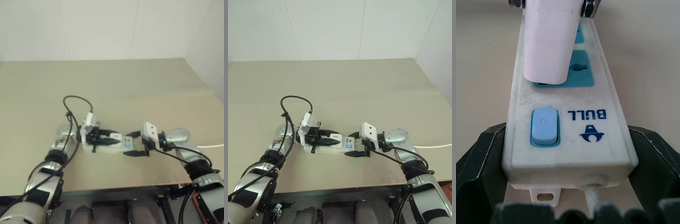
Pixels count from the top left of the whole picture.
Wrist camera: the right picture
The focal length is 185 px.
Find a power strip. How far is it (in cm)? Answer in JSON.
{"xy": [567, 122], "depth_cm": 8.4}
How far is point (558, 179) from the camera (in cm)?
7.9
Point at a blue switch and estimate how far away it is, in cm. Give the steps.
Pixel: (544, 124)
Endpoints: (531, 126), (557, 126)
Size in the image = 557 - 531 = 26 px
Real size: about 1.1 cm
Distance from the camera = focal length * real size / size in the image = 185 * 1.1 / 26 = 7.8 cm
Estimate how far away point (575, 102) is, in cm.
9.1
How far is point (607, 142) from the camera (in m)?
0.078
